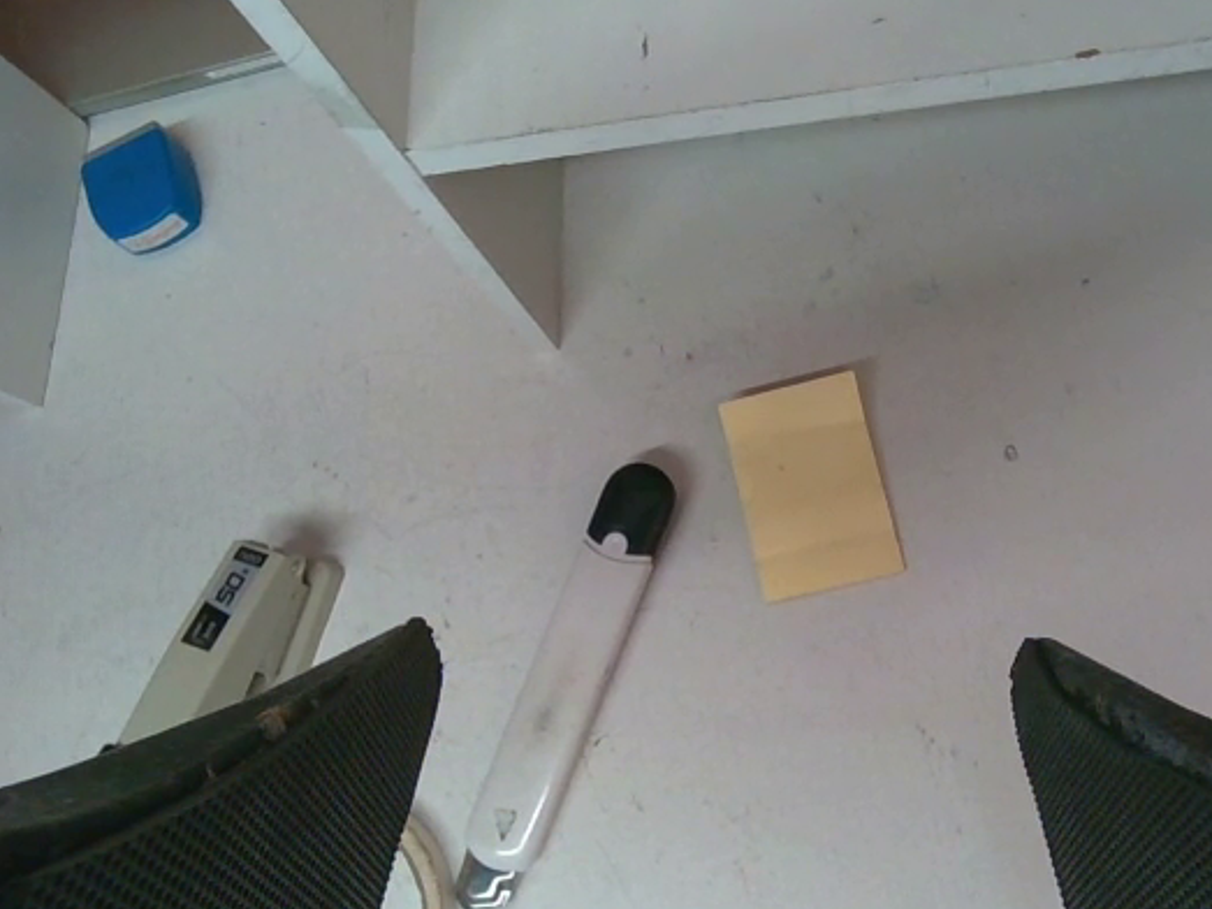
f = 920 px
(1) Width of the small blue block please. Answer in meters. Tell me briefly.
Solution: Close to 0.049m.
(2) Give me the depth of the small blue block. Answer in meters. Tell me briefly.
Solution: 0.405m.
